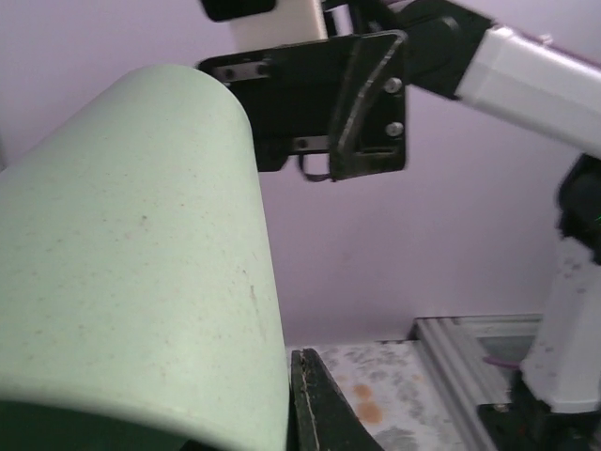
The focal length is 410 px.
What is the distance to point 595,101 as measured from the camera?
0.311 meters

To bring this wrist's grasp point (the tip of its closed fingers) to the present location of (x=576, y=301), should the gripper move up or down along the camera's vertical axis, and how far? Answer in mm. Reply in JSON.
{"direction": "down", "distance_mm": 39}

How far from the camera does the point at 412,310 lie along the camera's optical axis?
82.0 centimetres

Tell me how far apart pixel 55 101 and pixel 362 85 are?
0.574 metres

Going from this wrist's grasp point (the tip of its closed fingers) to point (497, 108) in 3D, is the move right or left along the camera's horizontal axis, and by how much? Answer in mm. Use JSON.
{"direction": "right", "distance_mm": 148}

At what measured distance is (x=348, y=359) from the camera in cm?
72.1

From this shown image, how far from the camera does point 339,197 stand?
2.293 feet

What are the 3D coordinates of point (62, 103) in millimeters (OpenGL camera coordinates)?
(-355, 181, -577)

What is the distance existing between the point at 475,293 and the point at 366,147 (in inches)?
28.10

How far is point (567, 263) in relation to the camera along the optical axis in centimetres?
41.7

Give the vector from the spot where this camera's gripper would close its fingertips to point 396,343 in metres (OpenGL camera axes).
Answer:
(0.182, -0.184, -0.671)

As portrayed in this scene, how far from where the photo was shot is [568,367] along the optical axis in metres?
0.437

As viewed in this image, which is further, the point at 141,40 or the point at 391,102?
the point at 141,40

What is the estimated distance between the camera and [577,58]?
12.24 inches

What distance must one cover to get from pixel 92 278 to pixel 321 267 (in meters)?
0.704

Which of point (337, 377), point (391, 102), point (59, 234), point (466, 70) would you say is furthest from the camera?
point (337, 377)

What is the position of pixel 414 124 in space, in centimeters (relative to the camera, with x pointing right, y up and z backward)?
(18.1, 16.1, -66.2)

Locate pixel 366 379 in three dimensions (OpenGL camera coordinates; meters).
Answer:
(0.108, -0.254, -0.682)

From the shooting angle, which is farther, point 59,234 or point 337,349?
point 337,349

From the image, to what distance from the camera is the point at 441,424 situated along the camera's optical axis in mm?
613

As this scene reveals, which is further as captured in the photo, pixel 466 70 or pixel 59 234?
pixel 466 70

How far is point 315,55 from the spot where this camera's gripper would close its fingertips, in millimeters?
163

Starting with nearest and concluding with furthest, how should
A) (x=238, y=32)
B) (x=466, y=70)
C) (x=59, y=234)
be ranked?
(x=59, y=234) < (x=238, y=32) < (x=466, y=70)

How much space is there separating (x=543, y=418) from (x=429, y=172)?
0.386 metres

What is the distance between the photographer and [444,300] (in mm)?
819

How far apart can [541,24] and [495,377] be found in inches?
21.88

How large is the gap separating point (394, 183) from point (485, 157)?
0.156 metres
